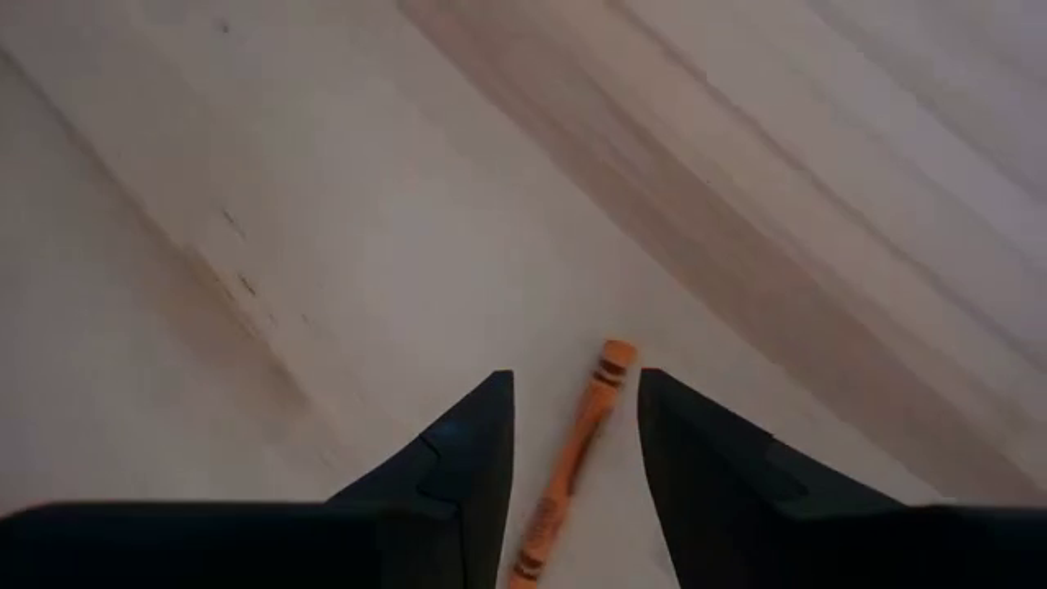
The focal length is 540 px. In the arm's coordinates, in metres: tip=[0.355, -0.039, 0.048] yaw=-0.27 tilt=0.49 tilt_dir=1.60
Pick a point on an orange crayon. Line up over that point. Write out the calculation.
Orange crayon: at (619, 352)
Spot straight below the gripper: (589, 376)
Offset right in the picture: about 0.009 m
Offset up in the picture: about 0.008 m
Picture right, in the arm's axes = (cos(yaw), sin(yaw)) = (cos(-0.27), sin(-0.27)) = (0.964, -0.267)
Picture up, in the arm's axes = (-sin(yaw), cos(yaw)) = (0.267, 0.964)
Move = offset right * picture right + offset up * picture up = 0.009 * (0.964, -0.267) + 0.008 * (0.267, 0.964) = (0.011, 0.005) m
New position = tip + move = (0.355, -0.039) + (0.011, 0.005) = (0.366, -0.034) m
Length of the move = sqrt(0.011^2 + 0.005^2) = 0.012 m
Lined up to begin with (within 0.02 m)? 0.012 < 0.02, so yes
